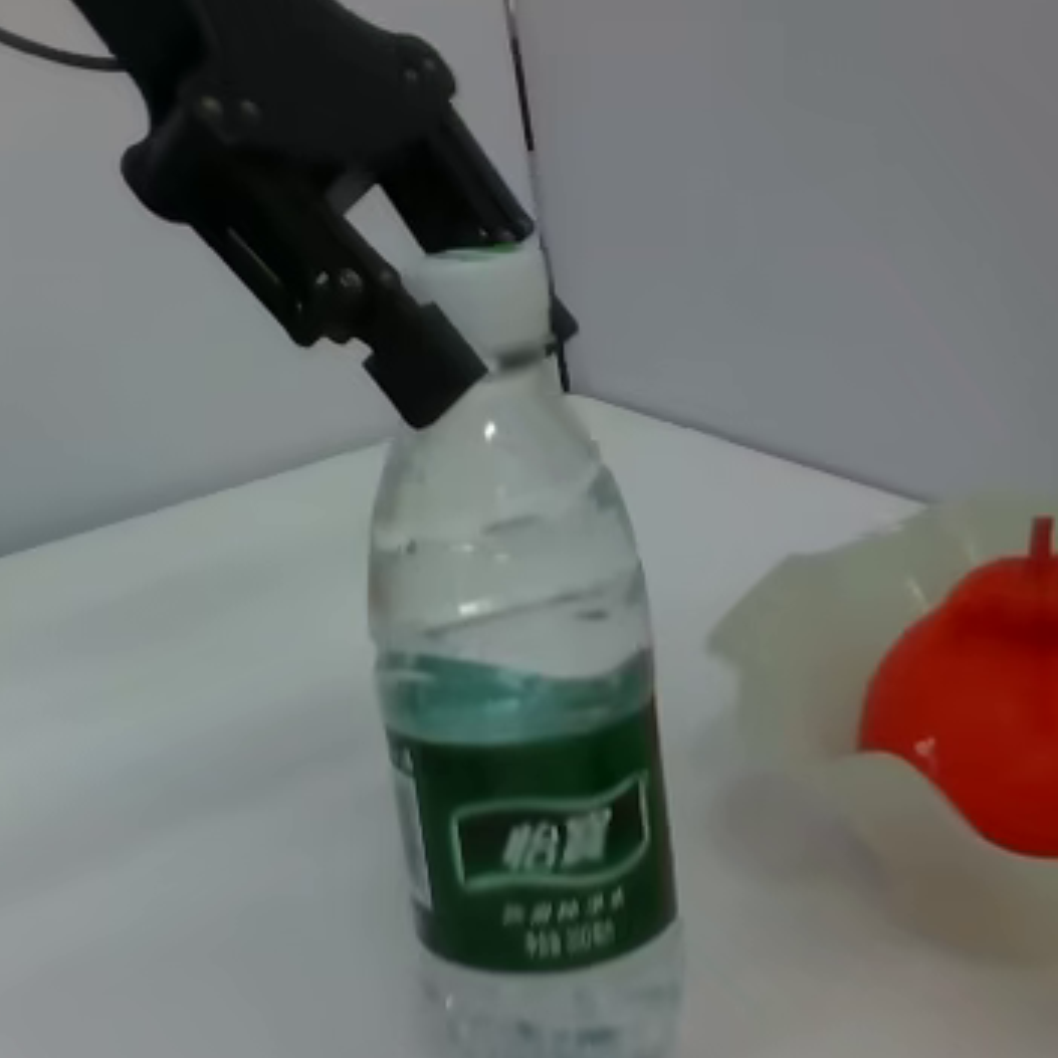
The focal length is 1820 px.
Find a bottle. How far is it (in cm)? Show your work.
Position in the image: (504, 571)
Edges: (381, 693), (648, 666)
Size in the image = sqrt((648 - 381)**2 + (693 - 666)**2) = 268 px
Real size ~ 5.8 cm
Distance = focal length * real size / size in the image = 1820 * 5.8 / 268 = 39.4 cm
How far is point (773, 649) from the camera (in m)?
0.519
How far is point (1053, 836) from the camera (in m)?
0.452
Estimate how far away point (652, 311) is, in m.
0.902
